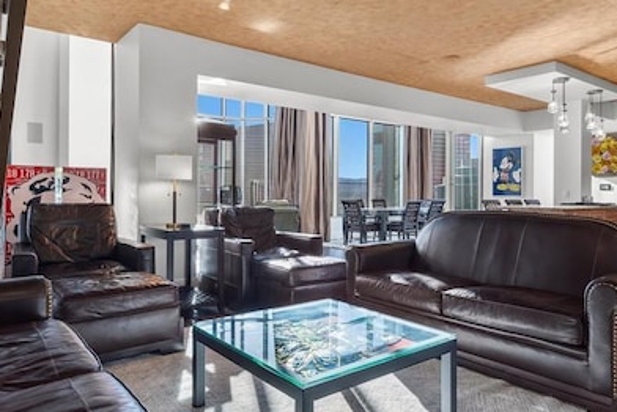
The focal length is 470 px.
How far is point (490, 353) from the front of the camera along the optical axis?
2655 millimetres

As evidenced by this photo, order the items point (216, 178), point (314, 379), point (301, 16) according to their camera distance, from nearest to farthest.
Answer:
point (314, 379) → point (301, 16) → point (216, 178)

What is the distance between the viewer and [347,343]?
2.22m

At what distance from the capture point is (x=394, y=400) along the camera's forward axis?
2.41m

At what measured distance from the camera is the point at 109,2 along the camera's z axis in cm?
396

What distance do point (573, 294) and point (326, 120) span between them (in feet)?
25.6

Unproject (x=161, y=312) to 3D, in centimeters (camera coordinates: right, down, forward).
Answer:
(-94, 67, 300)

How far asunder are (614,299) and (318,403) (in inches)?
58.1

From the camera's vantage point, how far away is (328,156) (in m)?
10.3

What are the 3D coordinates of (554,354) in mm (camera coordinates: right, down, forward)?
(1232, 743, 2409)

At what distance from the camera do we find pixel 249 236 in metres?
4.76

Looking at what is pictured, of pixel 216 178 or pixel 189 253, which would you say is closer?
pixel 189 253

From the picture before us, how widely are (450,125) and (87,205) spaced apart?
6674mm

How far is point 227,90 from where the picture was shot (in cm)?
565

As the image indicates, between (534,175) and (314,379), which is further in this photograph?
(534,175)

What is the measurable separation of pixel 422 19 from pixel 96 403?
4148 mm

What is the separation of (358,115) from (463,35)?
2.84 metres

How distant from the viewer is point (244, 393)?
97.3 inches

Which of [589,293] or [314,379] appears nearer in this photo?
[314,379]

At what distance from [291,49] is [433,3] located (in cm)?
178

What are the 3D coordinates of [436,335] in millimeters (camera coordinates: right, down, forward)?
(610, 617, 2281)

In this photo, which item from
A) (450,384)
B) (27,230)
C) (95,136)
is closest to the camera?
(450,384)

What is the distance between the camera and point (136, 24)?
449cm
